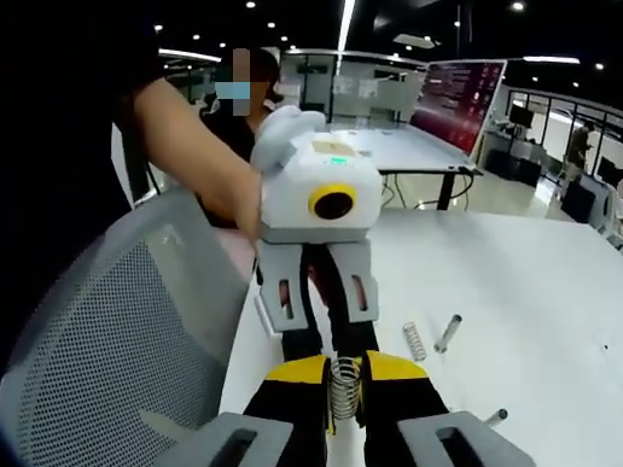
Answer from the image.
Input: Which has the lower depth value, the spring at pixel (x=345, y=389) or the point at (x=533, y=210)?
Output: the spring at pixel (x=345, y=389)
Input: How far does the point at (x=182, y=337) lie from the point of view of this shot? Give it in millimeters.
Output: about 232 millimeters
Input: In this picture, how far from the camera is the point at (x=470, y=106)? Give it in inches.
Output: about 16.3 inches
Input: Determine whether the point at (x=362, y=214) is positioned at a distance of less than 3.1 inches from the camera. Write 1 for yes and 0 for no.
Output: 0
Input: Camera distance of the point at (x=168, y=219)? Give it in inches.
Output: about 10.3 inches
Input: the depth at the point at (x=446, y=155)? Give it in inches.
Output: about 19.0 inches
